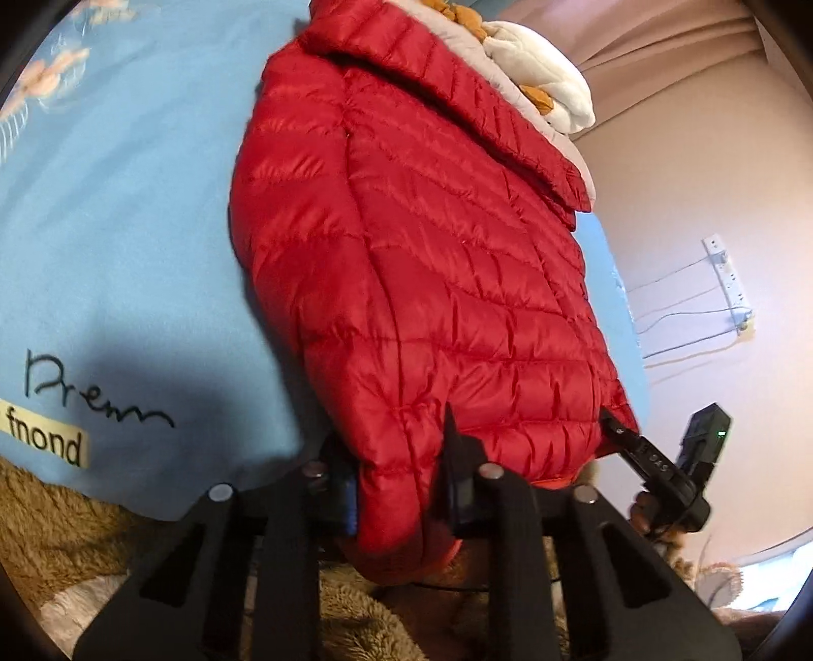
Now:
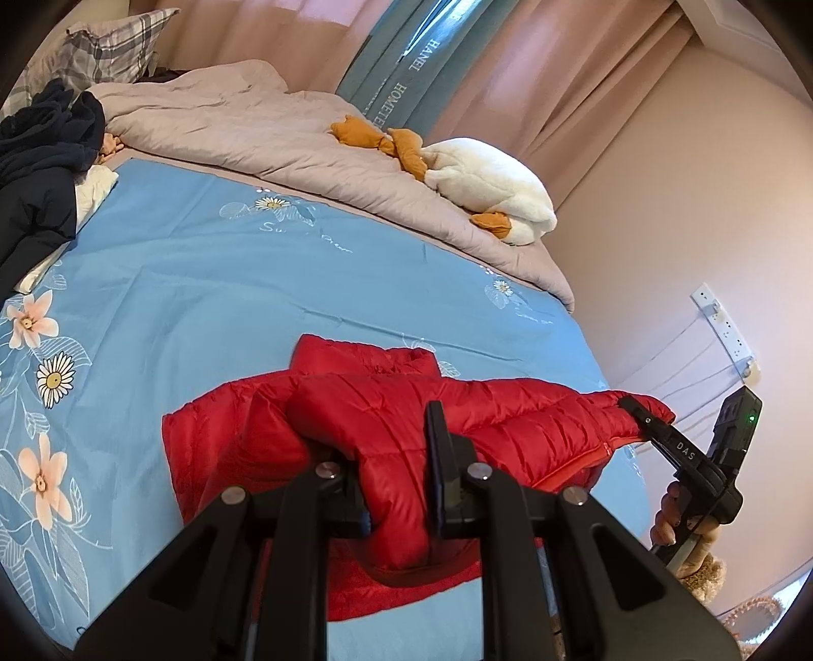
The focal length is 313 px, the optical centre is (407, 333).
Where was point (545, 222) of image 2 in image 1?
[584, 118]
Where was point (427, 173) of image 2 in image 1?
[487, 39]
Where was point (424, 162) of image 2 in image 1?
[484, 31]
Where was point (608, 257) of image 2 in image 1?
[628, 183]
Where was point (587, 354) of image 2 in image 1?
[604, 240]
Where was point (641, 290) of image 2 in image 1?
[655, 219]
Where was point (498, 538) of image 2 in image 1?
on the gripper
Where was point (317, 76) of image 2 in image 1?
out of view
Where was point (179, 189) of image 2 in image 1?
out of view
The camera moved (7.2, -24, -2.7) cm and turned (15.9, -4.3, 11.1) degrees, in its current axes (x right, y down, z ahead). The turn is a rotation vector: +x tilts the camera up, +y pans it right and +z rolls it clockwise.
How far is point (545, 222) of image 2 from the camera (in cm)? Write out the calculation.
Same point in image 1: (584, 118)
Lens distortion: too large to triangulate
Depth ~ 87.9 cm
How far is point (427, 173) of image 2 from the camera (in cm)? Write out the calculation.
Same point in image 1: (487, 39)
Lens distortion: too large to triangulate
Depth ~ 79.7 cm
